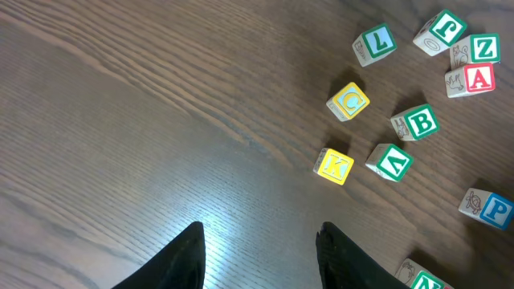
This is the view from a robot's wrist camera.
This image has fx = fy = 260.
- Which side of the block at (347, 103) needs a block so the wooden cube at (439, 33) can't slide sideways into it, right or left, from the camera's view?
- right
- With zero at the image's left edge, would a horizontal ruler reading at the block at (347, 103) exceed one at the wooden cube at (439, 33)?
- no
